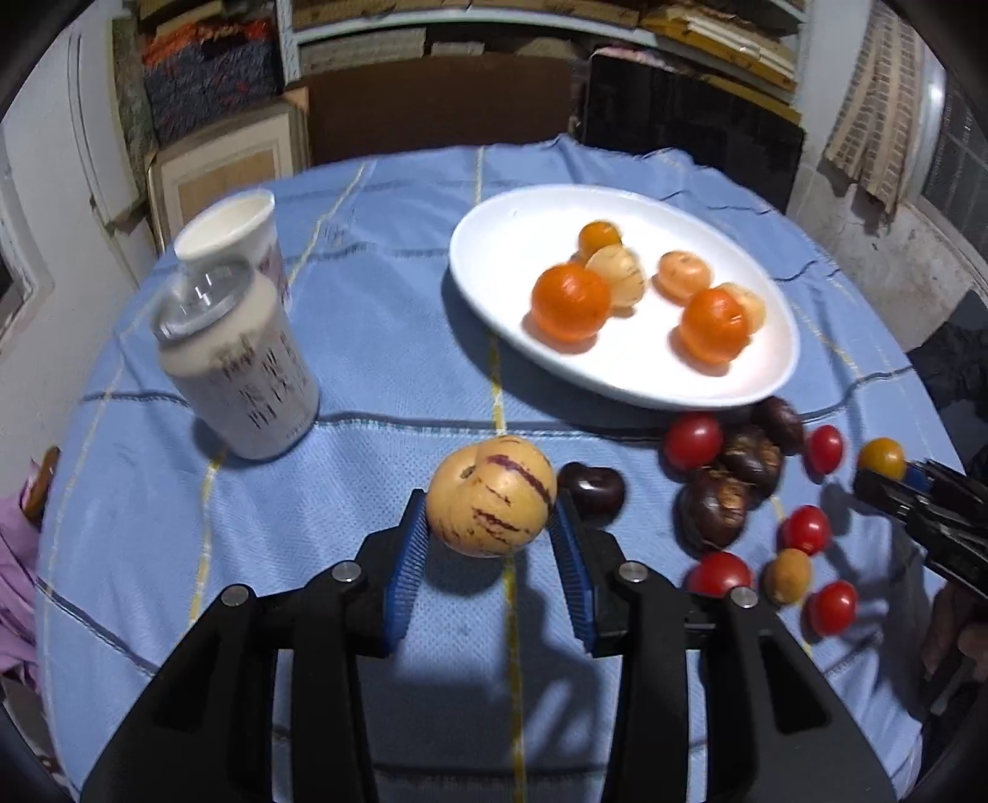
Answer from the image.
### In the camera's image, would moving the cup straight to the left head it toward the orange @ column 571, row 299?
no

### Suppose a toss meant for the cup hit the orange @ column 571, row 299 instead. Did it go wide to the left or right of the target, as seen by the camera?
right

